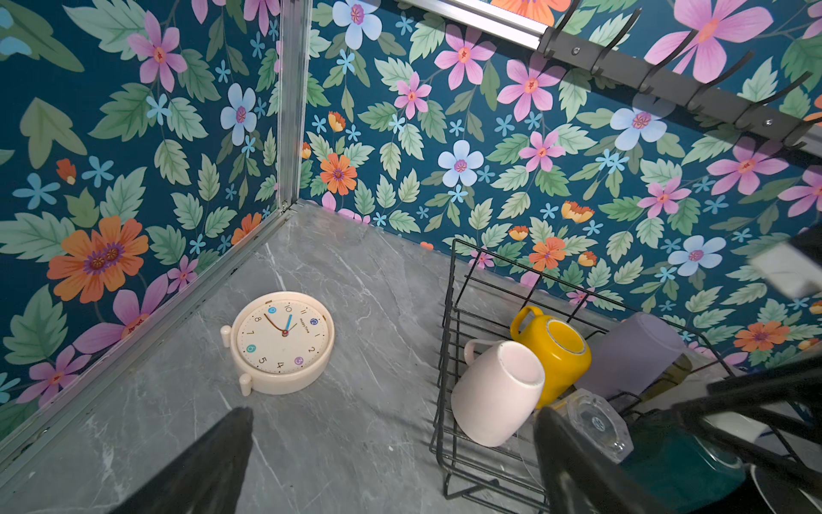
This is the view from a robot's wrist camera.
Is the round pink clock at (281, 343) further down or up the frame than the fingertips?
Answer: Up.
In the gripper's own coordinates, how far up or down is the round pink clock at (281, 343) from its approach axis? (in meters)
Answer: Down: 0.160 m.
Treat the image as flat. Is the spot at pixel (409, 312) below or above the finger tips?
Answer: Above.
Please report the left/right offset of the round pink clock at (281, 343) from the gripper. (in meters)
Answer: Left: 0.138 m.
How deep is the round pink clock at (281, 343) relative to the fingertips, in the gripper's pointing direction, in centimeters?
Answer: About 21.8 cm.
